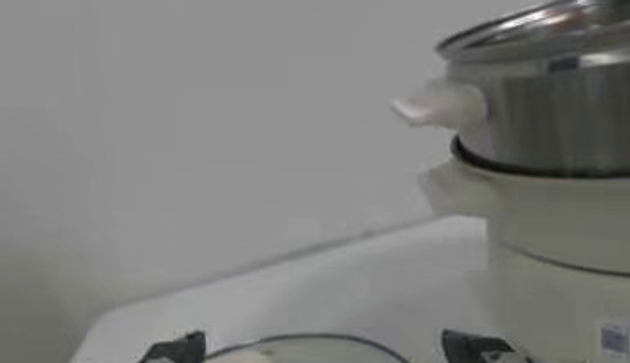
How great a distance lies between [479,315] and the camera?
49.1 centimetres

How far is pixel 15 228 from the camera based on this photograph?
2.321ft

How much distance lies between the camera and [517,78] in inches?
12.70

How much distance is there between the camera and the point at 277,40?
0.672m

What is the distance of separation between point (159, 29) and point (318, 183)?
0.824 feet

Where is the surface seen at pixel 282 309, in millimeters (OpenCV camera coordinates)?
(-34, 131, 603)

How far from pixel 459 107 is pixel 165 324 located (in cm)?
43.2

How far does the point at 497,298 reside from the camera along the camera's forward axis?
1.387ft

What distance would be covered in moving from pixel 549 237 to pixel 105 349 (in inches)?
18.93

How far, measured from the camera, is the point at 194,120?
0.688 m

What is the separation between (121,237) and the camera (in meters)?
0.718

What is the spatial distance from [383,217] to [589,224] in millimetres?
415

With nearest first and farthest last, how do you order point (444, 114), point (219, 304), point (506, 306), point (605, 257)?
point (605, 257) → point (444, 114) → point (506, 306) → point (219, 304)

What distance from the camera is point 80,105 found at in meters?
0.677

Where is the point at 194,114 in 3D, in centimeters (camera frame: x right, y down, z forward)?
(-14.0, -7.7, 68.6)

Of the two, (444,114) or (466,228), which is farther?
(466,228)

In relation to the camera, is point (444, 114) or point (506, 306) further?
point (506, 306)

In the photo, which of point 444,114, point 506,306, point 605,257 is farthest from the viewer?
point 506,306

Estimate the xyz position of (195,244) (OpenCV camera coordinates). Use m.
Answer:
(-0.147, 0.078, 0.725)

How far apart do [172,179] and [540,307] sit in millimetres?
463

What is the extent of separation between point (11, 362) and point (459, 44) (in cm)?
67.5

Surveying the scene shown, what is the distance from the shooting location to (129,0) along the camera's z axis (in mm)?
652

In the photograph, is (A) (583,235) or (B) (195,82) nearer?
(A) (583,235)
